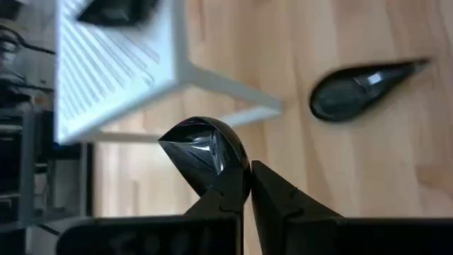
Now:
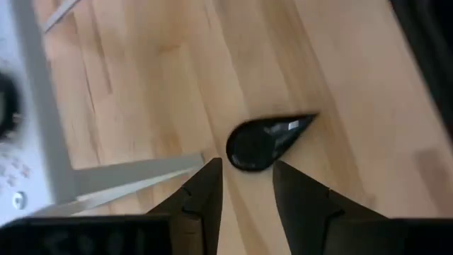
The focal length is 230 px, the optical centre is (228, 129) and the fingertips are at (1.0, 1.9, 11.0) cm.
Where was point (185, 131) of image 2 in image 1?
[269, 80]
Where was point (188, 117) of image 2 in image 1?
[274, 67]
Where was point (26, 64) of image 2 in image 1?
out of view
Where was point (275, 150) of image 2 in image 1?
[364, 100]
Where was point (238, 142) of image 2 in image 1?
[323, 93]
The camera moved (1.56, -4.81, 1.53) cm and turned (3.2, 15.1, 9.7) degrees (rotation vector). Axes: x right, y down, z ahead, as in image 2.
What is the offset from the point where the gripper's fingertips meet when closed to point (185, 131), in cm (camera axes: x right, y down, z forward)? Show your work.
Match in image 1: (269, 80)
Lens distortion: small
Corrected for the turn = (269, 80) rotated by (-3.2, -15.1, -9.7) degrees = (200, 93)
Disparity in y = 93 - 131 = -38 px
Pixels from centre = 93 - 129 = -36 px
Depth = (focal length * move down - pixels from centre * move ahead) / disparity = (230 * (-4.81) - (-36) * 1.53) / (-38) = (-1106.3 - (-55.08)) / (-38) = -1051.22 / (-38) = 27.7 cm
Right of the camera = (x - centre x) * depth / focal length = (185 - 228) * 27.7 / 230 = -5.2 cm
Down from the camera = (y - centre y) * depth / focal length = (131 - 129) * 27.7 / 230 = 0.2 cm
From the fingertips = (right, down, depth) - fingertips = (-5.2, 0.2, 27.7) - (1.0, 1.9, 11.0) = (-6.2, -1.7, 16.7) cm
Between the fingers? no
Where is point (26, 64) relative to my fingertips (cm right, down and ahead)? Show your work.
Match in image 1: out of view, so can't triangulate
Depth by eye ≈ 13.3 cm
Right of the camera = (x - centre x) * depth / focal length = (26 - 228) * 13.3 / 230 = -11.7 cm
Down from the camera = (y - centre y) * depth / focal length = (64 - 129) * 13.3 / 230 = -3.8 cm
From the fingertips = (right, down, depth) - fingertips = (-11.7, -3.8, 13.3) - (1.0, 1.9, 11.0) = (-12.7, -5.7, 2.3) cm
Between the fingers? no
